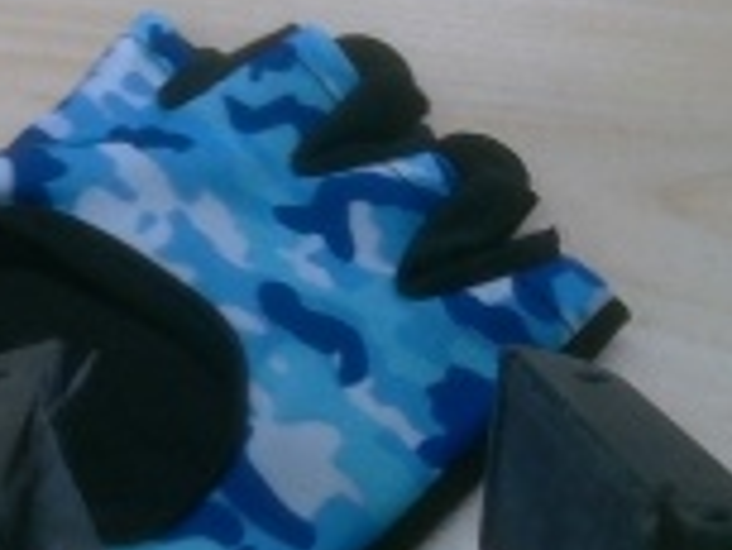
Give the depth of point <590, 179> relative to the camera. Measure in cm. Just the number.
16.8
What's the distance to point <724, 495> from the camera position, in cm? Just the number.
7.7
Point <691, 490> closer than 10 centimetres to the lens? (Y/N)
Y
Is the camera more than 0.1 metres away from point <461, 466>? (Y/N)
Y
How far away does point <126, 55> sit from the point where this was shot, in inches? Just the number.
6.6
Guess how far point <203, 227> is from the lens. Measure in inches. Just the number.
5.8
